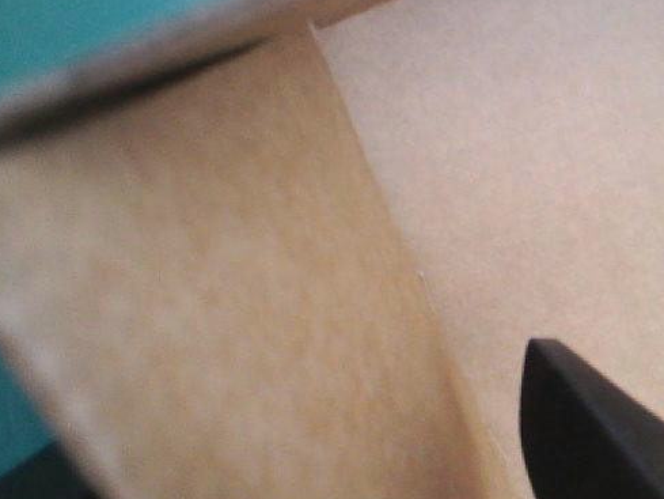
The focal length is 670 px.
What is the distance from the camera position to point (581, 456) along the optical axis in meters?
0.093

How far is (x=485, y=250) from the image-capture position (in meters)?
0.185

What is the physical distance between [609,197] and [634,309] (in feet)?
0.105

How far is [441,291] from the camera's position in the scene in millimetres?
187

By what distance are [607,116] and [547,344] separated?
0.091 metres

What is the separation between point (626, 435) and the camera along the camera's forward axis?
8.5 centimetres

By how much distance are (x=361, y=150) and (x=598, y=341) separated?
85 millimetres

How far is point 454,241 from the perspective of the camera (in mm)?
185

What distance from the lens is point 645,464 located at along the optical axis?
0.078 meters

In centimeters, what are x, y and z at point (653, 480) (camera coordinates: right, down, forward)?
(3.5, 2.5, 7.5)

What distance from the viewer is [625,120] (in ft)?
0.583

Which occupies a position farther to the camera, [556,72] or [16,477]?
[556,72]

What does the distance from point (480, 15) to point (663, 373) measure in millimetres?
111

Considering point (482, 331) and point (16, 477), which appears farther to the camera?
point (482, 331)

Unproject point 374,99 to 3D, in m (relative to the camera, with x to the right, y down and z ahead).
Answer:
(0.011, -0.041, 0.180)

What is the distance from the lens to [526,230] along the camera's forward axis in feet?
0.601

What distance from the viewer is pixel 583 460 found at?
9.3 centimetres

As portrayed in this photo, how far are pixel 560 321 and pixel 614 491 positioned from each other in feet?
0.355

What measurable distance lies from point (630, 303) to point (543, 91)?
6.3 cm

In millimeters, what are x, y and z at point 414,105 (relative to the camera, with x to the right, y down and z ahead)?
(22, -39, 180)
